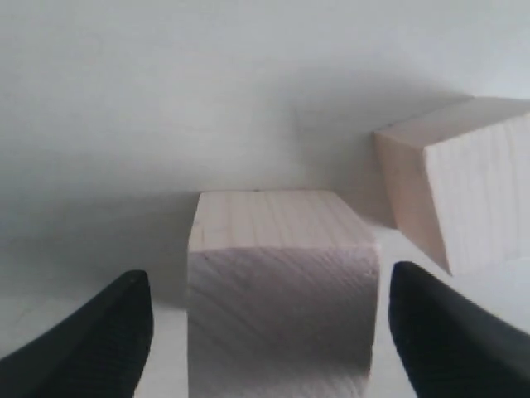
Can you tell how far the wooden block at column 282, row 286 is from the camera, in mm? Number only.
101

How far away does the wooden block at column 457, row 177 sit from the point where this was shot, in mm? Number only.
110

